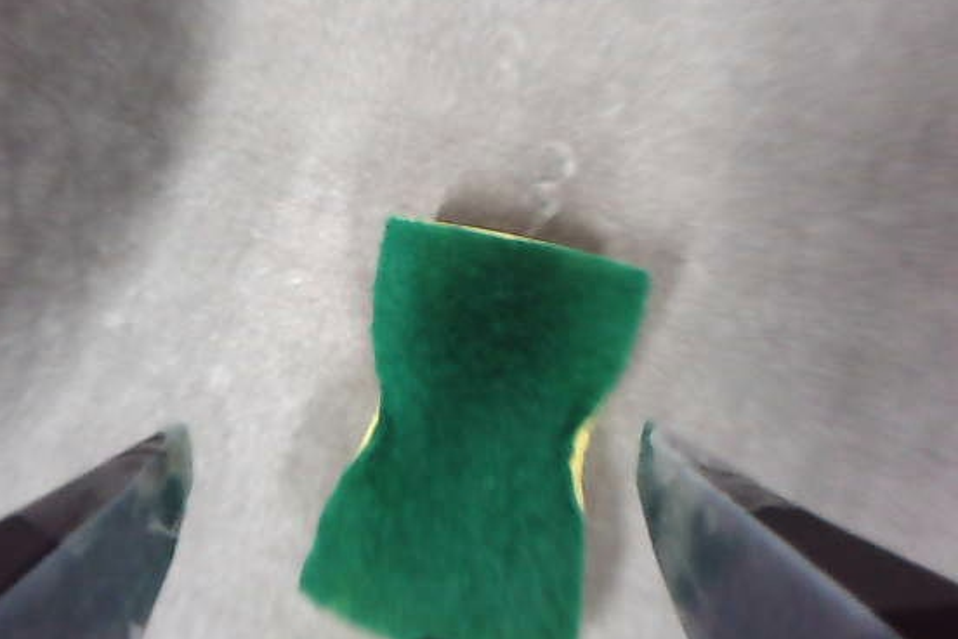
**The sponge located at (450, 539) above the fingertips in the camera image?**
No.

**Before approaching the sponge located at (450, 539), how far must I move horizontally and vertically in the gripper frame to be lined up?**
To line the gripper up with the sponge located at (450, 539) in its own frame, it should move 0.008 m right and 0.049 m down.

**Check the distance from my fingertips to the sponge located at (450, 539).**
Measured from the fingertips, the sponge is 0.062 m away.

